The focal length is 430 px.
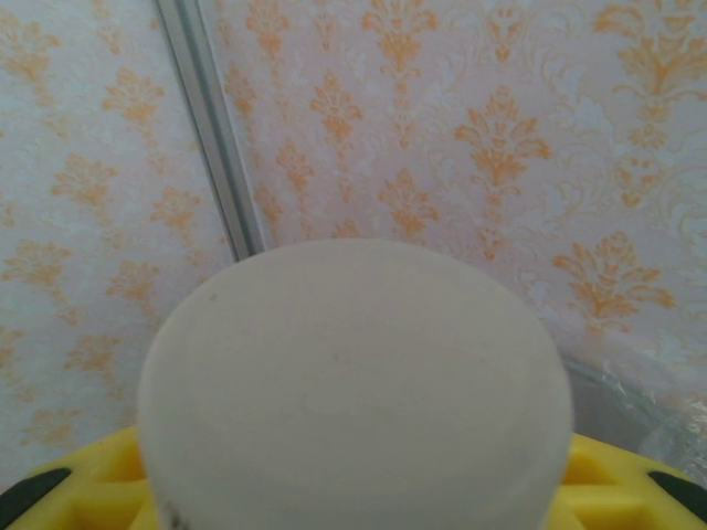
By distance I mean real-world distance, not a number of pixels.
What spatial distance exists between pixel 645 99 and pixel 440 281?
162 mm

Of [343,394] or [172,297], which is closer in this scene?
[343,394]

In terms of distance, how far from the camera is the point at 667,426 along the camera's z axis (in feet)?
0.69

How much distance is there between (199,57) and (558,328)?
1.310 feet

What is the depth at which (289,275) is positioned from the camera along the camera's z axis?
0.07 meters

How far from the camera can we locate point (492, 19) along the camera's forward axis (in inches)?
8.15

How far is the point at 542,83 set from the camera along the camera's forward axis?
0.20 meters

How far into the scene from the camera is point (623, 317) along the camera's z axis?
22.7cm

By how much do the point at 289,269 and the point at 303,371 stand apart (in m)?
0.02

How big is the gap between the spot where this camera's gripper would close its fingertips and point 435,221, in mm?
224

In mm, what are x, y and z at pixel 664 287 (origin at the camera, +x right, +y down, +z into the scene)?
(146, 13, 204)

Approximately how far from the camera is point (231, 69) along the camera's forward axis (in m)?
0.41

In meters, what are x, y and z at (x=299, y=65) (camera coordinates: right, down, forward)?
(-0.045, -0.153, 0.335)

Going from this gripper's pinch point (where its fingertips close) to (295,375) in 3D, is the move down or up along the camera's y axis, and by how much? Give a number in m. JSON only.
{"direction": "up", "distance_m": 0.019}

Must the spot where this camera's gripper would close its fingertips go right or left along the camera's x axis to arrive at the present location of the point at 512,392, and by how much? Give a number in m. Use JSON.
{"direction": "right", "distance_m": 0.020}

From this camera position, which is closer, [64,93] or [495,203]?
[495,203]

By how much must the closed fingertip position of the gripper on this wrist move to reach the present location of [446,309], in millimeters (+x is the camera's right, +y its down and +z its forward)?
(14, -28, -25)

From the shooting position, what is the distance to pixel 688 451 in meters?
0.20

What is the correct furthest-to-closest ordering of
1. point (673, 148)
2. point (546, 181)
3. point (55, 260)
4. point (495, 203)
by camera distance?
point (55, 260) > point (495, 203) > point (546, 181) > point (673, 148)

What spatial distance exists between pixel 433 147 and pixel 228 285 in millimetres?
224

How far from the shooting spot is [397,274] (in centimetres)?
7.4

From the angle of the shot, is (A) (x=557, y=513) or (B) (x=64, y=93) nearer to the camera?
(A) (x=557, y=513)

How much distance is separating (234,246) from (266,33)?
0.27 meters

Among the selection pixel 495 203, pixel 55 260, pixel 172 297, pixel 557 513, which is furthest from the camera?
pixel 172 297

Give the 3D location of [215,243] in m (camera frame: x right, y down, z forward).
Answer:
(-0.179, -0.023, 0.543)

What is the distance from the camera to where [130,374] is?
530 mm

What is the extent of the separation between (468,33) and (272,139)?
0.796ft
